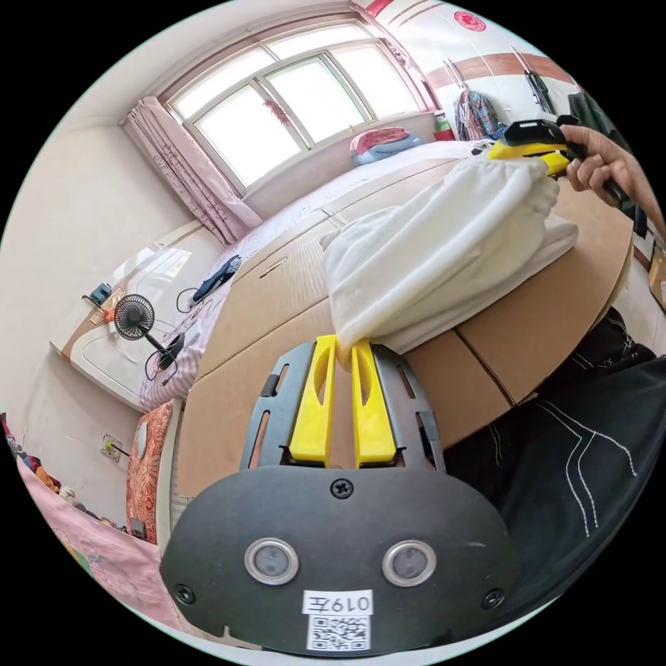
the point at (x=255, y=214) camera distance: 2.74 meters
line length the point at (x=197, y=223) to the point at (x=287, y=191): 1.62 meters
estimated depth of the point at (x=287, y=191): 2.68 meters
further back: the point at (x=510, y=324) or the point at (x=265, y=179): the point at (x=265, y=179)
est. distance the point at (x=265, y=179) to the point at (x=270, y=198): 0.40 meters
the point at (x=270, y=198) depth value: 2.73 meters
